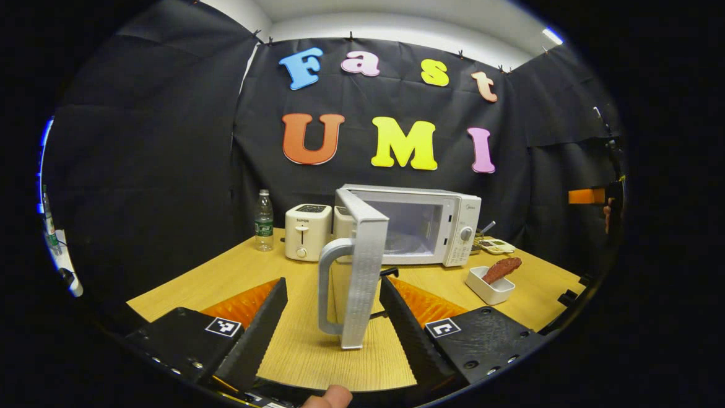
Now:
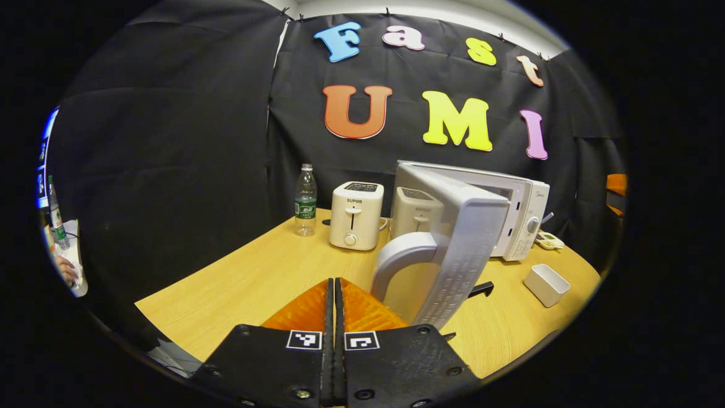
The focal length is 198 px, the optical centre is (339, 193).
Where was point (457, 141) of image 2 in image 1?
[403, 163]
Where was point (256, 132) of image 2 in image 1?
[221, 156]
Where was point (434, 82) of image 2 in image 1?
[385, 108]
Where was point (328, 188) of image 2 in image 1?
[284, 210]
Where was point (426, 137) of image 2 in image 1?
[374, 161]
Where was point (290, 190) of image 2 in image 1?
[251, 211]
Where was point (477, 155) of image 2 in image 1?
[423, 174]
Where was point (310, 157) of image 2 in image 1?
[269, 182]
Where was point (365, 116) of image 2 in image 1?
[319, 143]
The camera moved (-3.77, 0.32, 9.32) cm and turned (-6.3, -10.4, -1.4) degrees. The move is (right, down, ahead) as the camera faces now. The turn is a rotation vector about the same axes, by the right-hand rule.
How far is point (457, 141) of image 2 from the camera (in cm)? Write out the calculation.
In image 1: (403, 163)
Lens distortion: too large to triangulate
Depth ≈ 73.8 cm
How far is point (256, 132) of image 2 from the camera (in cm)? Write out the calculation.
In image 1: (221, 156)
Lens distortion: too large to triangulate
Depth ≈ 77.9 cm
